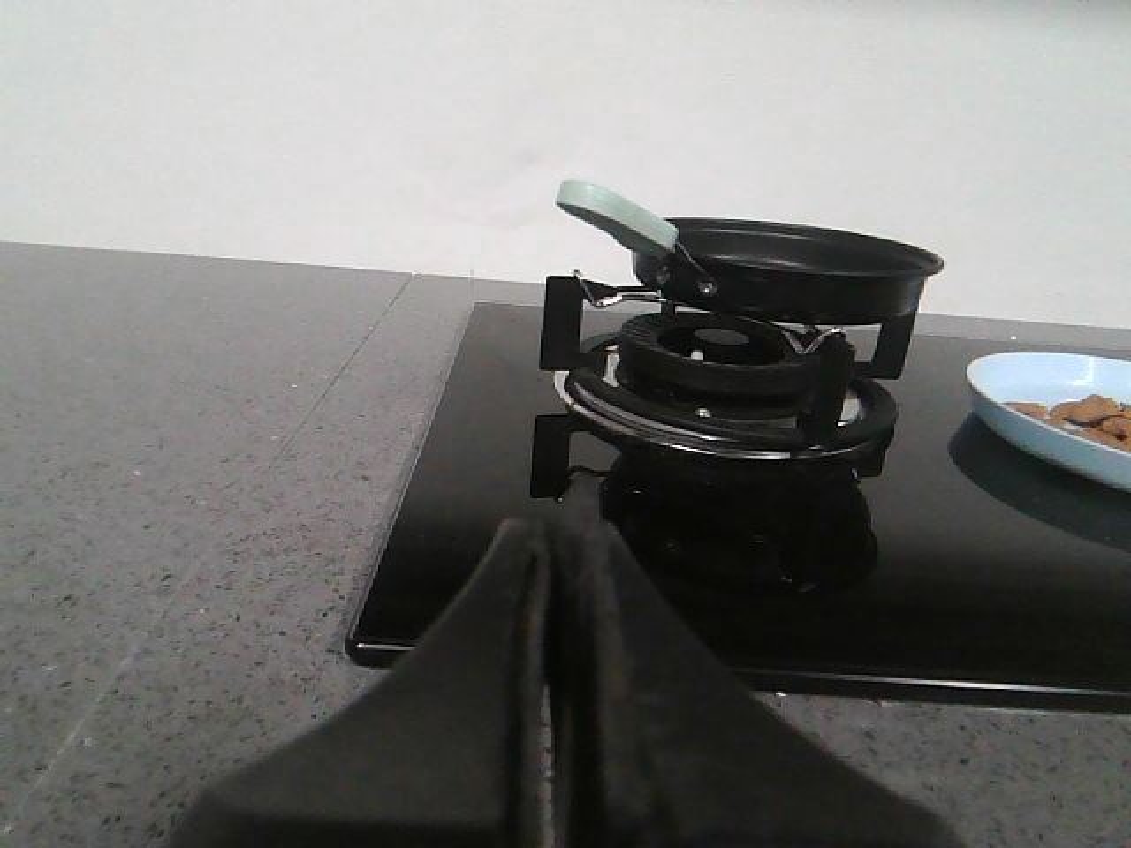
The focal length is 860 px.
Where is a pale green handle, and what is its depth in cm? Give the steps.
Location: (638, 228)
Edges: (561, 187), (673, 248)
Apparent span = sqrt((673 - 561)^2 + (248 - 187)^2) = 128 px
Physical span ≈ 5.7 cm
Depth = focal length * physical span / apparent span = 860 * 5.7 / 128 = 38.3 cm
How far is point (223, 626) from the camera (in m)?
0.264
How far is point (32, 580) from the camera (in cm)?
28.0
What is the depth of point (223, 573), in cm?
29.1
